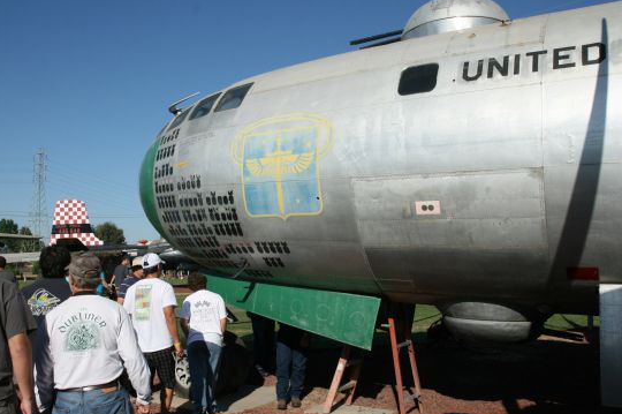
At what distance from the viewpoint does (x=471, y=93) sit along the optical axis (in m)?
5.30

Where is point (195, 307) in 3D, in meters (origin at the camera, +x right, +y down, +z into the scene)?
(-1.48, 1.28, 6.96)

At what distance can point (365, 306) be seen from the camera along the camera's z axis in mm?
6480

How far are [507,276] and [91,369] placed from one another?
3.88m

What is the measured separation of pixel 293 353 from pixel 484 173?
143 inches

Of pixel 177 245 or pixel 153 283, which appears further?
pixel 177 245

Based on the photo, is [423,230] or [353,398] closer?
[423,230]

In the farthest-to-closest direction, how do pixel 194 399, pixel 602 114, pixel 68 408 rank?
1. pixel 194 399
2. pixel 602 114
3. pixel 68 408

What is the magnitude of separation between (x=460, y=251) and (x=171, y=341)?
3474 millimetres

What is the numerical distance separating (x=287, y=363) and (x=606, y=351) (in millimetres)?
3886

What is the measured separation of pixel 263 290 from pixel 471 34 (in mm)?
4063

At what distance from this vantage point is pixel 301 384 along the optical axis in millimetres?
7350

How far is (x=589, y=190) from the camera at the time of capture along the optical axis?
4773mm

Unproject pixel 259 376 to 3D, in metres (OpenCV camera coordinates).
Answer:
(-0.82, 2.68, 8.67)

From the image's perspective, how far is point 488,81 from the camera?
527cm

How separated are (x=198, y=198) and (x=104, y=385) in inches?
149

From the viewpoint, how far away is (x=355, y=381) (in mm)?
7402

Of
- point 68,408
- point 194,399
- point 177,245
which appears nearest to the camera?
point 68,408

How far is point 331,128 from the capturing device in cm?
595

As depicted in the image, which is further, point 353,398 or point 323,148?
point 353,398

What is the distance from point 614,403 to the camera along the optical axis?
4796 mm

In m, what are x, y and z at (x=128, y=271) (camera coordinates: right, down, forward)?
(-4.25, 1.50, 12.60)

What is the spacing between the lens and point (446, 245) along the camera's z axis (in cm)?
549
